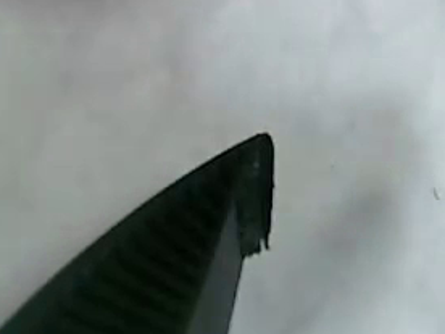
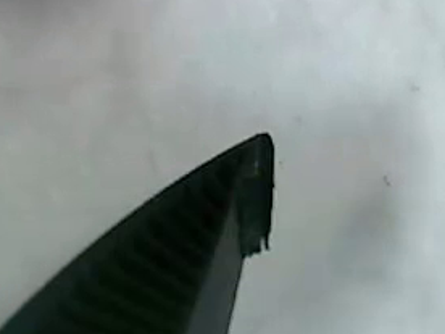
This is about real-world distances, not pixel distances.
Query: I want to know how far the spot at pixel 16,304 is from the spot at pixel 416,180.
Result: 8.8cm
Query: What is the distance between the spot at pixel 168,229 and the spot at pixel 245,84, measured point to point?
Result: 5.3cm
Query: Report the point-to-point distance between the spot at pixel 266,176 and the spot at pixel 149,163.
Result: 3.8cm
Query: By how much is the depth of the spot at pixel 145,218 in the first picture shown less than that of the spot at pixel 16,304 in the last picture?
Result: 4.9cm
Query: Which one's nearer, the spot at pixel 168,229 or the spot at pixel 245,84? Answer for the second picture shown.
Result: the spot at pixel 168,229
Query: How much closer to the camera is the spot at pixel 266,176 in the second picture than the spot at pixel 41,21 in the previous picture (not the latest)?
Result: 3.6cm
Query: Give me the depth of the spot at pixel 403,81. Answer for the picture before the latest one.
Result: 15.1cm
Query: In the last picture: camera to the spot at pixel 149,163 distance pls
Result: 15.9cm
